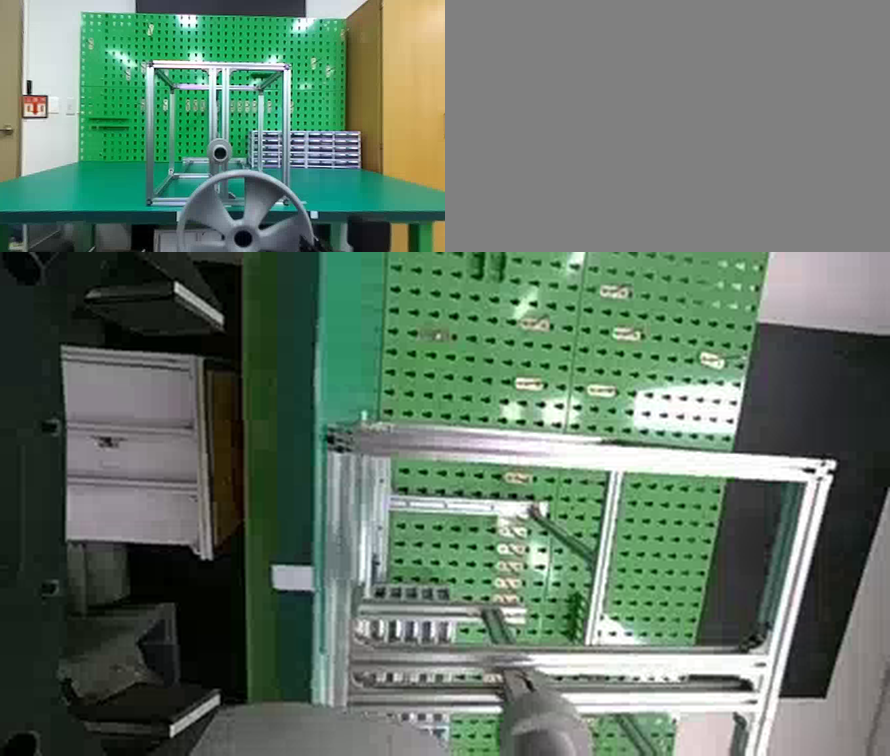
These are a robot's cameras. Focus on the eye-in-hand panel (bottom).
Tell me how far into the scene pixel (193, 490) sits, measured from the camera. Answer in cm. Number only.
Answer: 81.3
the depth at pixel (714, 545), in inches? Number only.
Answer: 54.0
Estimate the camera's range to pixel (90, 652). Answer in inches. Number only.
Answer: 36.6
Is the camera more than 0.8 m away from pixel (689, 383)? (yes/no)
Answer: yes
